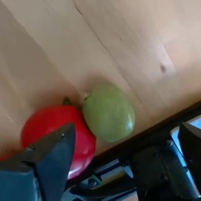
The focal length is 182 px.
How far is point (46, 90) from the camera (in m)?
0.176
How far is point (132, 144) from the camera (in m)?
0.202
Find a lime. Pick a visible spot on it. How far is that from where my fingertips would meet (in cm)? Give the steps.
Where the fingertips would meet: pixel (131, 130), depth ≈ 10.9 cm
Lime: pixel (109, 113), depth ≈ 15.0 cm
Ahead = object depth − fingertip depth = 15.0 − 10.9 = 4.1 cm
Right of the fingertips ≈ -1.4 cm
Down from the fingertips ≈ -0.7 cm
Distance = √(ahead² + right² + down²) = √(4.1² + (-1.4)² + (-0.7)²) = 4.4 cm
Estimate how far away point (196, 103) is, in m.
0.193
